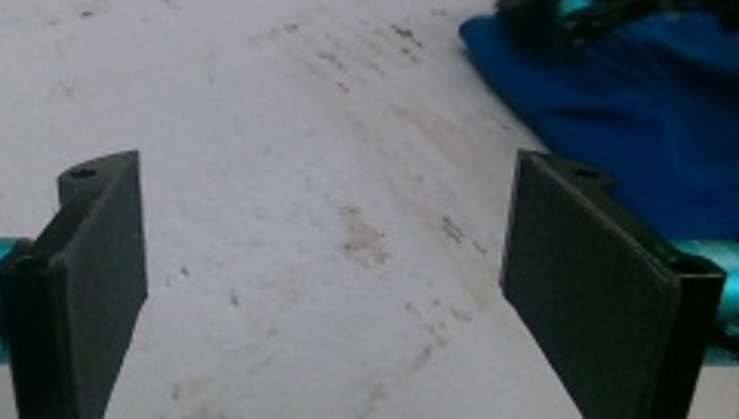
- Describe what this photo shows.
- Two black gripper fingers reach in from the left and right sides, over a pale surface covered in scuffs and stains. A blue cloth lies at the upper right, and part of a dark object with a bit of teal is visible above it. Bits of shiny teal also show at the left and right edges, beside the fingers.
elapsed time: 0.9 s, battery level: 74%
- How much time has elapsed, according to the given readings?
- The elapsed time is 0.9 s.
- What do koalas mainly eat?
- Koalas mainly eat eucalyptus leaves.
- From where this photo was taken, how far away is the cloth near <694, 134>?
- 27.7 cm
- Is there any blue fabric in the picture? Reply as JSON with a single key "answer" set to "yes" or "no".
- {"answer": "yes"}
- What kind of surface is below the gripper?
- It is a whitish flat surface with dark scuffs and brownish stains.
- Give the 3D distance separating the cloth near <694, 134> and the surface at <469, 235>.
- 12.3 cm
